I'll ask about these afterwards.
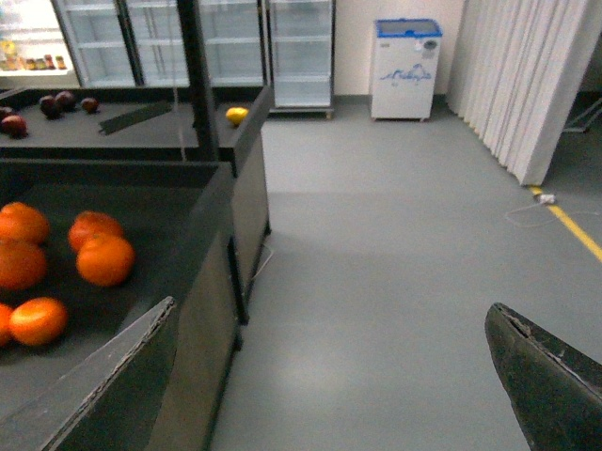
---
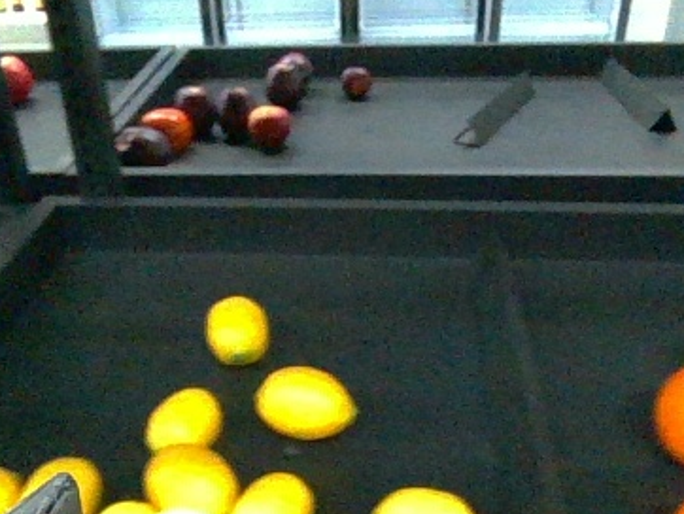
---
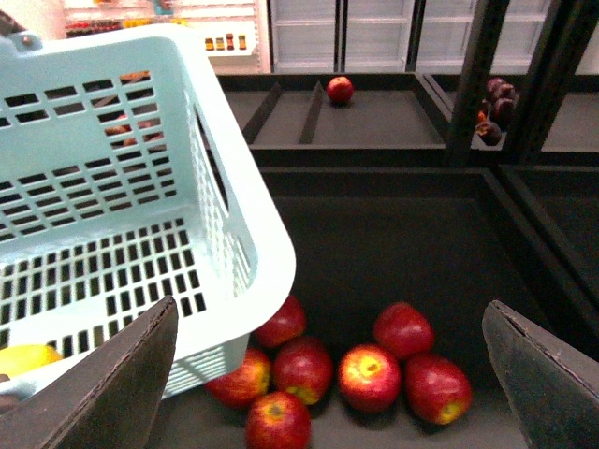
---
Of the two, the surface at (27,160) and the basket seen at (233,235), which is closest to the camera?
the basket seen at (233,235)
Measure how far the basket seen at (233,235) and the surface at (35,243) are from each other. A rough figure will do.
about 0.28 meters
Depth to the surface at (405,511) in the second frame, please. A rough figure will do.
about 0.56 meters
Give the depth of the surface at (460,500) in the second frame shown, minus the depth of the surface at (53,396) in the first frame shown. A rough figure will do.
0.51 meters
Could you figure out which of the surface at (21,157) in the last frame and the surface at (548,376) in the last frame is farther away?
the surface at (21,157) in the last frame
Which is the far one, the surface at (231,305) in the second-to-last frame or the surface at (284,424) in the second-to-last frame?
the surface at (231,305) in the second-to-last frame
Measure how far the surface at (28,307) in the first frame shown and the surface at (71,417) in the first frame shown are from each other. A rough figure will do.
about 0.69 meters
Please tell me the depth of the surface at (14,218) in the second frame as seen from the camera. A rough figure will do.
about 0.95 meters
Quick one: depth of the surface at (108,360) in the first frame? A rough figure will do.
about 0.07 meters
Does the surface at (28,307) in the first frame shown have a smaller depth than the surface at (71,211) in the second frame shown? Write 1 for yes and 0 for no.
1
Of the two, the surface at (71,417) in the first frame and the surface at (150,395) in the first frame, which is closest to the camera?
the surface at (71,417) in the first frame
